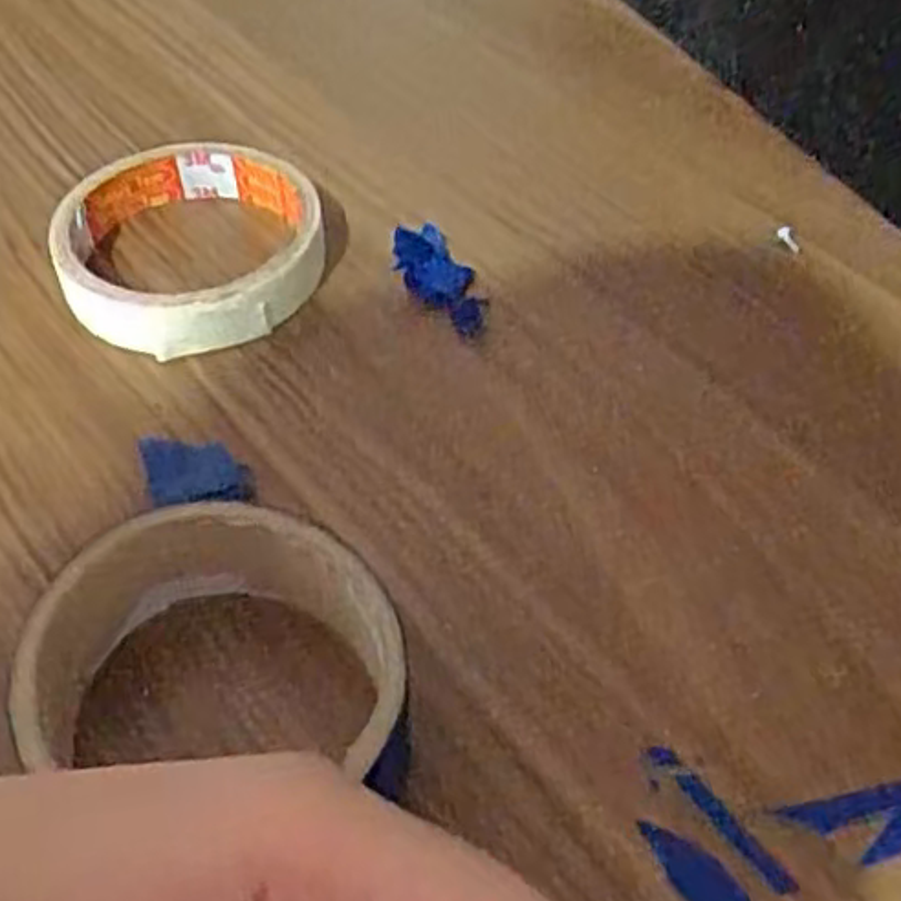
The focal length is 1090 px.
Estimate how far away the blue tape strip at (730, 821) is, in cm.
24.3
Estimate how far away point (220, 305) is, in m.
0.354
